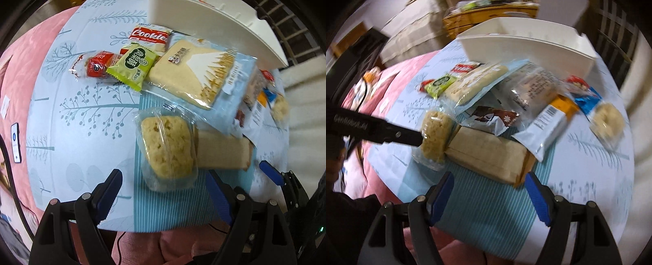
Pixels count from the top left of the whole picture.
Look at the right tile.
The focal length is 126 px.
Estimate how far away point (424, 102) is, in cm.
26.9
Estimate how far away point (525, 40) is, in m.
0.17
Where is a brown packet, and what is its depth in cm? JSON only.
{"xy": [495, 118], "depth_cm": 18.0}
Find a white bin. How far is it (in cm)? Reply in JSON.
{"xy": [529, 49], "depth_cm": 18.4}
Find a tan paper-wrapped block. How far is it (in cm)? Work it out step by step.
Pixel: (489, 153)
Edge pixels: (483, 175), (498, 137)
Apparent size = sqrt((498 - 483)^2 + (175 - 137)^2) = 41 px
Real size: about 5.9 cm
Depth = focal length * real size / apparent size = 126 * 5.9 / 41 = 18.1 cm
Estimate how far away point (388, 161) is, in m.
0.22
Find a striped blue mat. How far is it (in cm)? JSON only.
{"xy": [489, 208], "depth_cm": 15.6}
